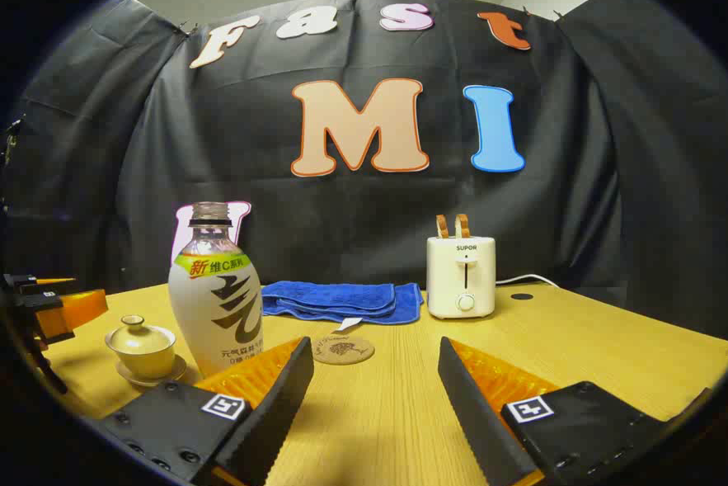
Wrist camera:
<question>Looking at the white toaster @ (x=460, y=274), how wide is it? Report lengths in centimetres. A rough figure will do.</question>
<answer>13 cm</answer>
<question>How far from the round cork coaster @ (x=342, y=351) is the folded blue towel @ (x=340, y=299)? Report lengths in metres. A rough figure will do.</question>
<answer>0.22 m</answer>
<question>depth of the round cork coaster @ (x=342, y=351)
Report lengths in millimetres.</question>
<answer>357 mm</answer>
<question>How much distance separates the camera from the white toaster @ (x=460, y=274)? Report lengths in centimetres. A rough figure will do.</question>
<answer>44 cm</answer>
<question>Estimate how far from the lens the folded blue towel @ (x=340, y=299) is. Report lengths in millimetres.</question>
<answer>575 mm</answer>
